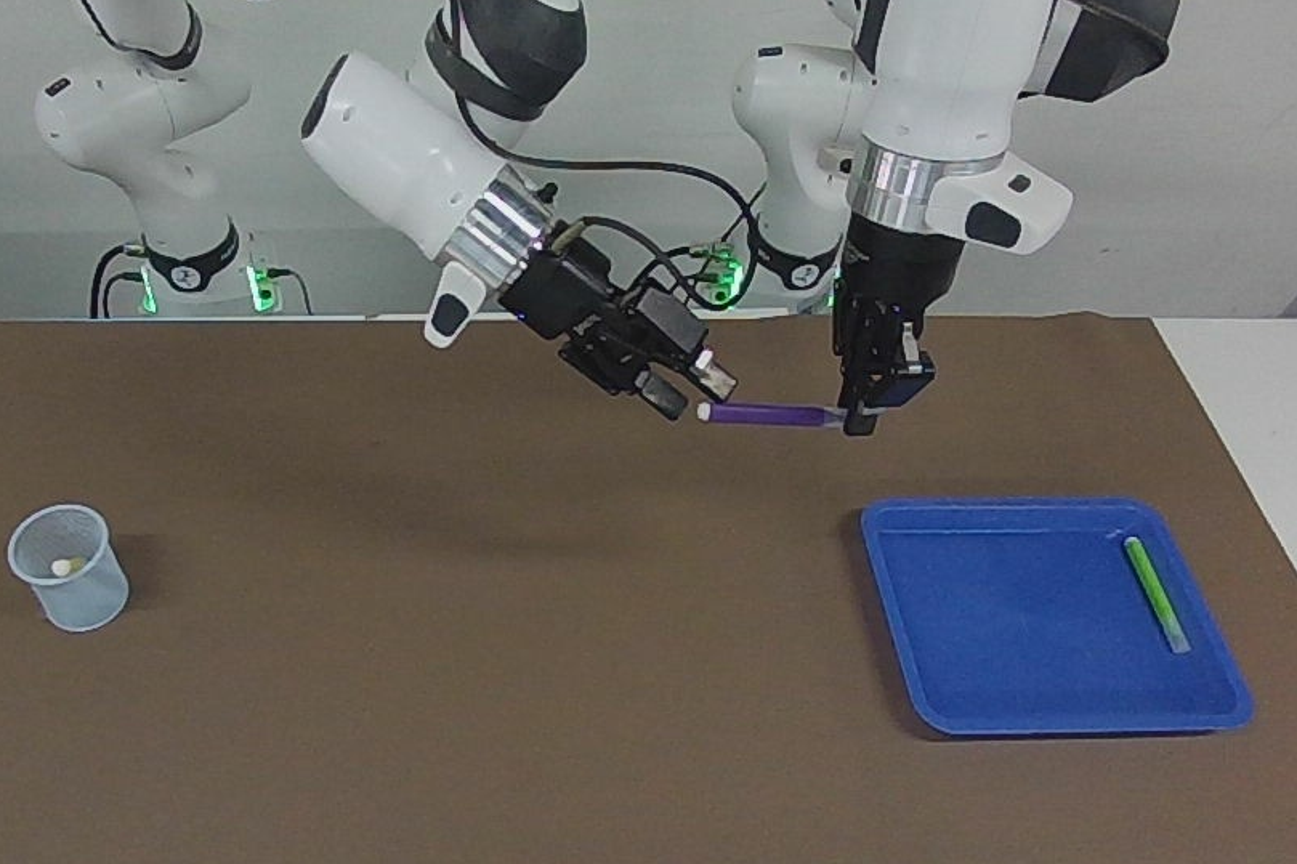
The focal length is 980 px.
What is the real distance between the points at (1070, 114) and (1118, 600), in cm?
115.5
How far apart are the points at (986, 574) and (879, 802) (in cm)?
28.9
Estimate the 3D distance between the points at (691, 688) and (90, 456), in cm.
70.5
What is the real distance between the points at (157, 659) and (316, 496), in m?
0.24
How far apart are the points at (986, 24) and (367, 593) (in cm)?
71.8
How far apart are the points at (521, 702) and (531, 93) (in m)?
0.54
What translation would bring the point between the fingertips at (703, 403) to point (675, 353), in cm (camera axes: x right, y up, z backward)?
-3.2, 2.7, 6.6
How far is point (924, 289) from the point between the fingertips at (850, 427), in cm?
14.4
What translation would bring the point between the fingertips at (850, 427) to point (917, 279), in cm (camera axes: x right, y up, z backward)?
0.0, 8.5, 12.4
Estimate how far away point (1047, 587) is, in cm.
102.7
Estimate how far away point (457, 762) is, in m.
0.91
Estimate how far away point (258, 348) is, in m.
1.21
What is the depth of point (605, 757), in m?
0.92
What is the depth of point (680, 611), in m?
1.01
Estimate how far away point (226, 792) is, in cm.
88.9
